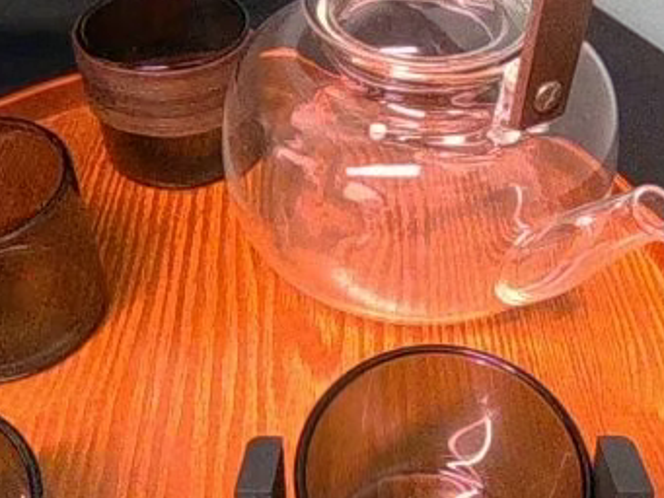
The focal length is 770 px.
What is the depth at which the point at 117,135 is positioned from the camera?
312 millimetres

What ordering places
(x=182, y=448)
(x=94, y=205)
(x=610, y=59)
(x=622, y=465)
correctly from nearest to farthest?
(x=622, y=465), (x=182, y=448), (x=94, y=205), (x=610, y=59)

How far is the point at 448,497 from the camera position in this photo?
215 mm

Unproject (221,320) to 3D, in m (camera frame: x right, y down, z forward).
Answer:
(-0.039, 0.025, 0.278)

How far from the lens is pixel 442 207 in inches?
9.17

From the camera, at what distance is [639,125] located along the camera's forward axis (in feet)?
1.202

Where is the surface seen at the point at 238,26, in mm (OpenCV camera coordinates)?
(-38, -93, 323)

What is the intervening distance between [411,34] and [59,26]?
0.884 feet

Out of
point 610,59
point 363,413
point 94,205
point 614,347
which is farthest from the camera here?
point 610,59

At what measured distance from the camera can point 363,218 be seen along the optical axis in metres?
0.244

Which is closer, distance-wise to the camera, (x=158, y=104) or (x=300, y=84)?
(x=300, y=84)

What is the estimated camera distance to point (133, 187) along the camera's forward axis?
331 mm

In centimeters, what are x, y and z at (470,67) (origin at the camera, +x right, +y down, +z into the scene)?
(4.2, -5.5, 22.6)

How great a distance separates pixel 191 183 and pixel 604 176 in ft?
0.553

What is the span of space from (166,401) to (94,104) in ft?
0.413

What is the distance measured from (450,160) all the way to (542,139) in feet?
0.093

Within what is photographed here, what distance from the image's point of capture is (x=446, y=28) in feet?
0.767

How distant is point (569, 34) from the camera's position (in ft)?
0.638

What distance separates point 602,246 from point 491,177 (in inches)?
1.54

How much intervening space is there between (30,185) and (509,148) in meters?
0.168

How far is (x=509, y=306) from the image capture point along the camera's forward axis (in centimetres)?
24.8

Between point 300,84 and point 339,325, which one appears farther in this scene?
point 339,325
